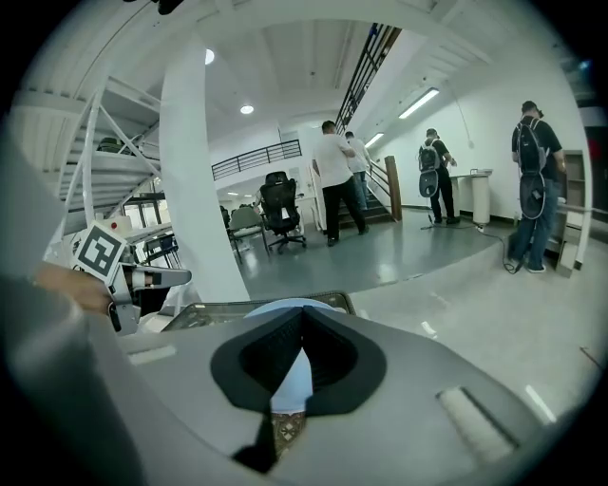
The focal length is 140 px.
Operator: How far into the scene is the spot at (249,214), counting from the camera in cm?
Robot: 186 centimeters
Operator: If I drew a straight line from the spot at (265,267) to the spot at (431,238), how long would it be in cm?
Robot: 212 centimeters
Operator: Depth reading at the spot at (314,270) in cm?
Robot: 143 centimeters
Operator: Checking: how far is the spot at (411,120) from my camera right now in cm?
Robot: 241 centimeters
Operator: am i right that the spot at (187,327) is further from camera than the spot at (265,267)
Robot: nope
Operator: Depth to the spot at (431,238), please. (in cm)
Robot: 143 centimeters
Operator: Give me the depth of the spot at (428,263). (in cm)
Robot: 101 centimeters
